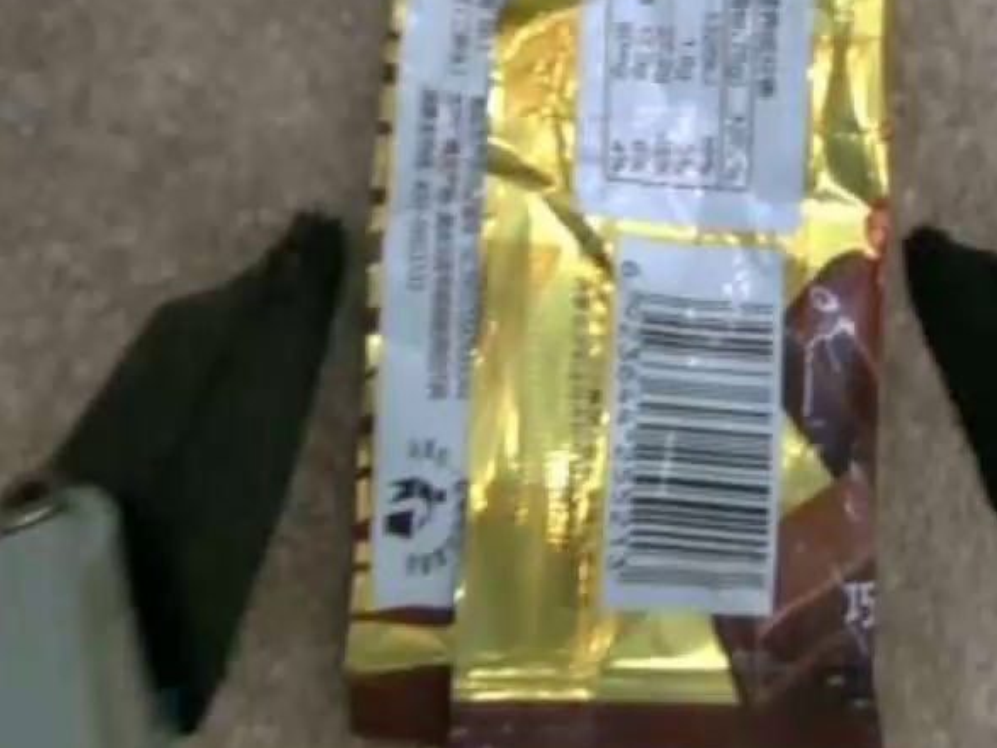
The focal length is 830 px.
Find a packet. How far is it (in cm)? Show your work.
Pixel: (668, 595)
Endpoints: (484, 220), (885, 229)
Apparent span = sqrt((885 - 484)^2 + (229 - 220)^2) = 401 px
Physical span ≈ 5.8 cm
Distance = focal length * physical span / apparent span = 830 * 5.8 / 401 = 12.0 cm
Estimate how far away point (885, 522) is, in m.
0.14
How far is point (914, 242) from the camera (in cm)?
12.6
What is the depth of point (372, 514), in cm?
11.3
